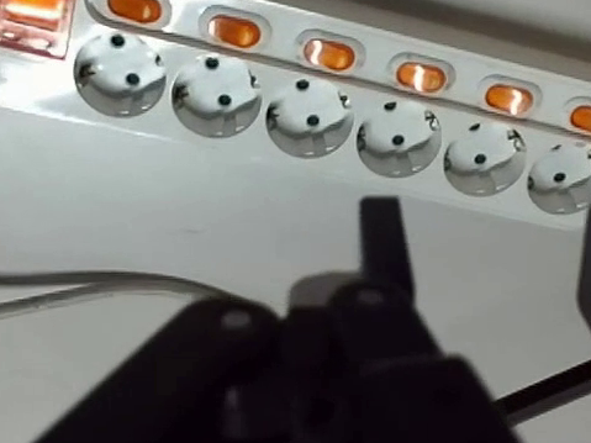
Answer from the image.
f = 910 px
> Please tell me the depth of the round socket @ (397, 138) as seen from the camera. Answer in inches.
It's roughly 16.6 inches from the lens.
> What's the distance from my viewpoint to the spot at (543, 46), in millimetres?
Maybe 424 millimetres.
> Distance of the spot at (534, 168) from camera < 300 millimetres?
No.
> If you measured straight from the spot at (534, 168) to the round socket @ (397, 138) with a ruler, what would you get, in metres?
Somewhere around 0.069 metres.
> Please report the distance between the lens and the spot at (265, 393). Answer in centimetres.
It's 11.8 centimetres away.
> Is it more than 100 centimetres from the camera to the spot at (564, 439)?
No.
